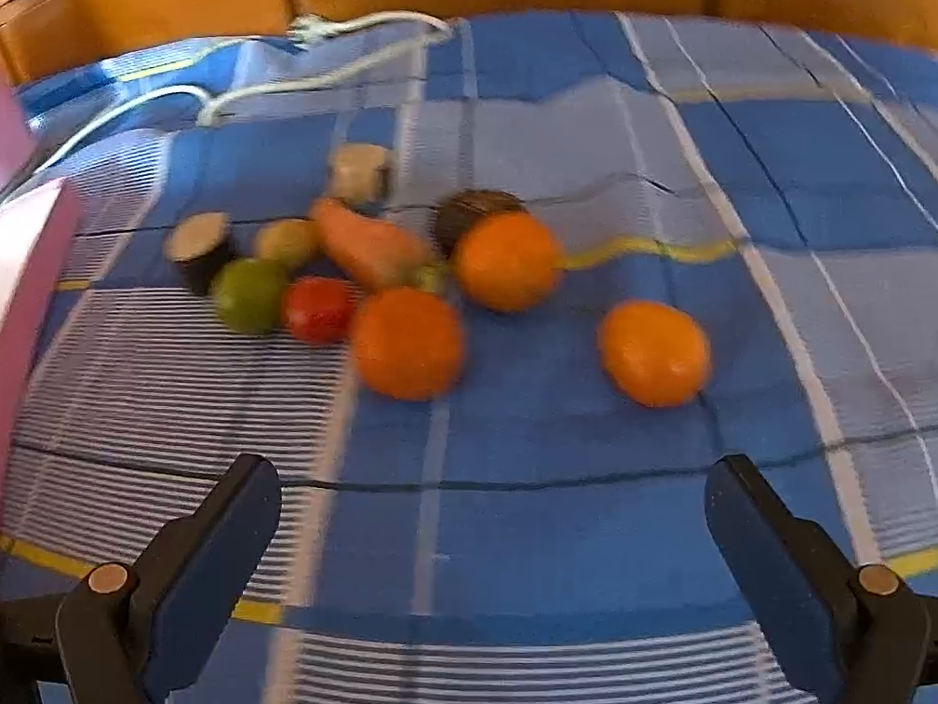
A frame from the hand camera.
is a 1 inch opening between the fingers too small for the big orange near (407, 341)?

yes

Find the carrot in the image. Is the blue checked cloth near (923, 297) to the right or left of it?

right

Which direction, right or left, would a robot push the blue checked cloth near (923, 297) to get it to the green lime?

left

The red tomato near (318, 308) is the destination. Which way should the blue checked cloth near (923, 297) be pushed: left or right?

left

The location of the big orange near (407, 341): how do I move the blue checked cloth near (923, 297) there, using the camera's left/right, up/down and forward/back? I need it in inches. Use signs: + is right and down and forward.

-9.1, +0.6, -0.8

Which horizontal direction should the small yellowish fruit near (286, 241) be moved so that it is in the centre of the image, not off to one side?

right

